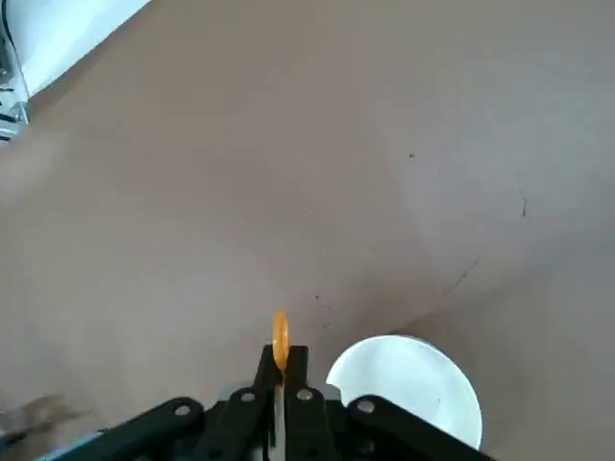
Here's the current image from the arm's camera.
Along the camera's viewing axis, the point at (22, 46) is 51 centimetres out.
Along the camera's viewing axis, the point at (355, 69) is 34 centimetres out.
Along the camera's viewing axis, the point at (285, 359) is 14 centimetres out.
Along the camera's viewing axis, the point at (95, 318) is 46 centimetres out.
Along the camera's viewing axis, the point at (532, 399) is 29 centimetres out.
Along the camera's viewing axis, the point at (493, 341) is 30 centimetres out.
